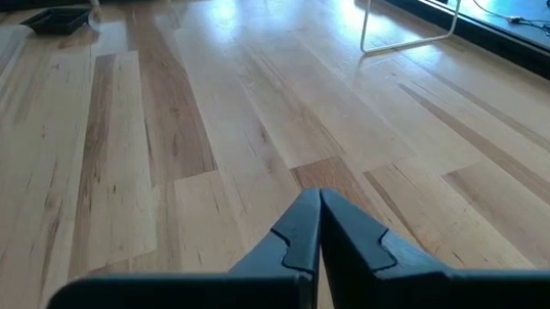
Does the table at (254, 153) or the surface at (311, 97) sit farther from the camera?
Farther: the surface at (311, 97)
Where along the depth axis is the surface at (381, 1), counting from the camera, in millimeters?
Roughly 498 mm.
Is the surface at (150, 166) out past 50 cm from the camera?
No
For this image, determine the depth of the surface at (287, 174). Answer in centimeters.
Somewhere near 22.4 cm.
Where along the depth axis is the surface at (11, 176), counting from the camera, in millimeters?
233 mm or so.
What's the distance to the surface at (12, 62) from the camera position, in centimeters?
Looks like 36.8 cm.
